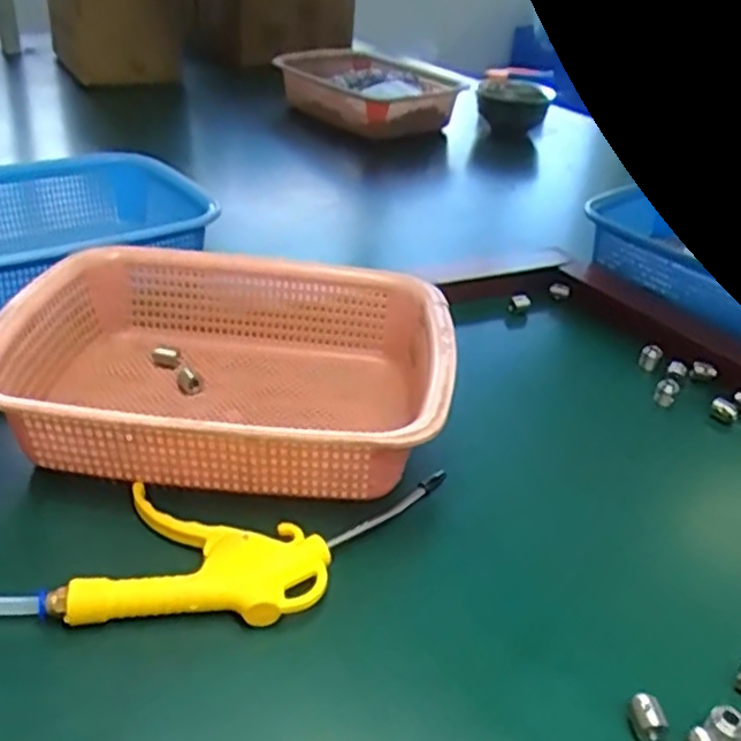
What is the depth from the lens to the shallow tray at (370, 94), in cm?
112.5
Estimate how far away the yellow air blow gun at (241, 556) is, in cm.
43.4
